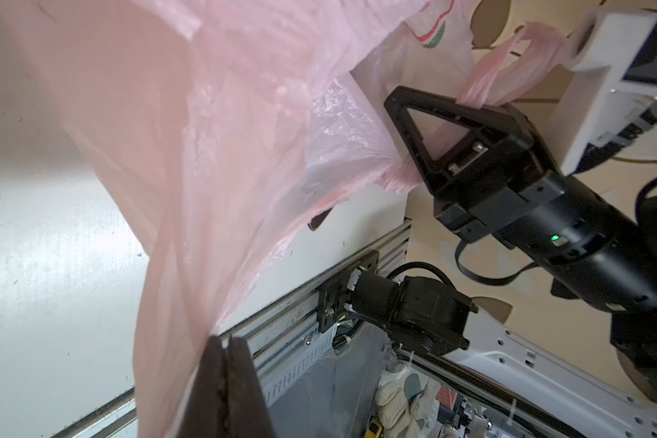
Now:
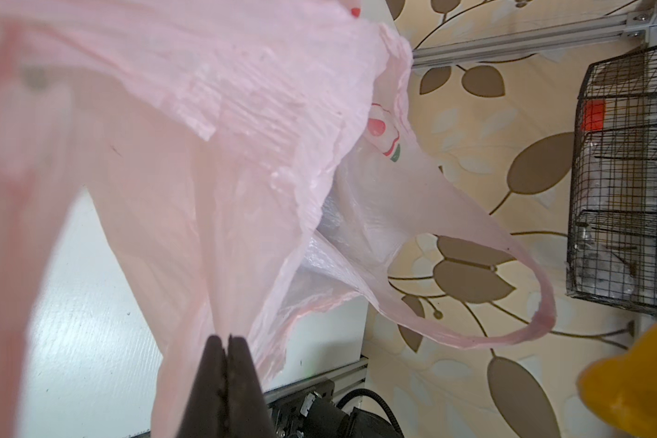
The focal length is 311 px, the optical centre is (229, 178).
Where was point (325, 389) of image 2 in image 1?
[370, 260]
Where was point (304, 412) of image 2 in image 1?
[351, 287]
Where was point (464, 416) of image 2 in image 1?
[516, 258]
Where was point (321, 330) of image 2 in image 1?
[362, 206]
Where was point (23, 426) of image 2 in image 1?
[57, 386]
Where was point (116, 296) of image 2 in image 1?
[119, 239]
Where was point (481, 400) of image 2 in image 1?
hidden
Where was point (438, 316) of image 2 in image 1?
hidden
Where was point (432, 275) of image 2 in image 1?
hidden
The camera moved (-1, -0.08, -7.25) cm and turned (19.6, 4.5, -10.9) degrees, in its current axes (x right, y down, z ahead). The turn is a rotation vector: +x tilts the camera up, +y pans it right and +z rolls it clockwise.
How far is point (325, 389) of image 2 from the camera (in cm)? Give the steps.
In image 1: (370, 260)
Lens distortion: small, but non-square pixels can throw off triangulation
Depth ≈ 54.6 cm
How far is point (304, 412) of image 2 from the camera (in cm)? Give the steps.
In image 1: (351, 287)
Lens distortion: small, but non-square pixels can throw off triangulation
Depth ≈ 47.4 cm
